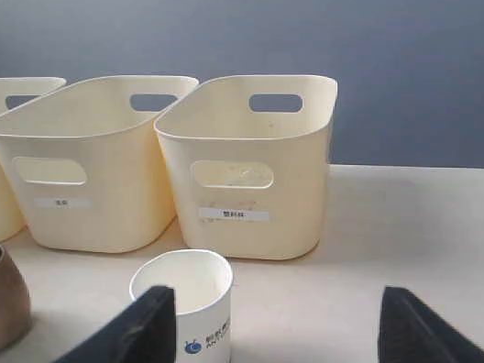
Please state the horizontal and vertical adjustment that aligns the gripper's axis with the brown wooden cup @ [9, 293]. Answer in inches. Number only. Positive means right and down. -8.6, 5.2
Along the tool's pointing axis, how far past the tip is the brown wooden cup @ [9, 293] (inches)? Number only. 8.7
